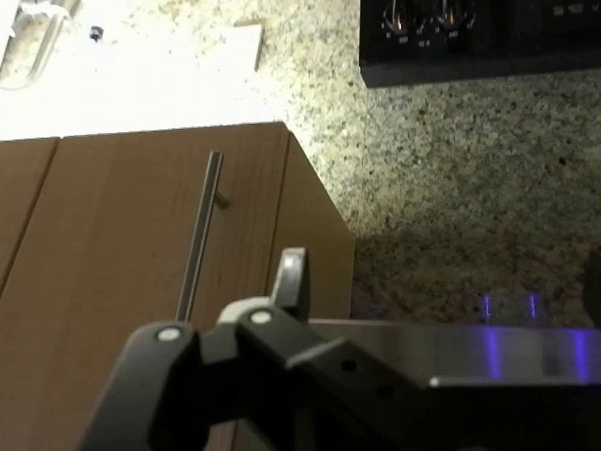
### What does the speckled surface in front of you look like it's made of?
It looks like granite or a similar speckled stone.

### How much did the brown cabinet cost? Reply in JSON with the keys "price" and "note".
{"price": null, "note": "I can't tell what the cabinet cost from a photo."}

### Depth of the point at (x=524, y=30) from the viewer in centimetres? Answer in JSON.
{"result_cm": 69.1}

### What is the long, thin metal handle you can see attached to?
The metal handle is attached to the front of a brown cabinet door.

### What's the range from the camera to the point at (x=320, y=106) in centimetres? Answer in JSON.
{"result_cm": 83.7}

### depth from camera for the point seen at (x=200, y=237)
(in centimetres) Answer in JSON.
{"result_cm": 45.2}

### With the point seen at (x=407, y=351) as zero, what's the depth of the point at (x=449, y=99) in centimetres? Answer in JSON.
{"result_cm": 54.1}

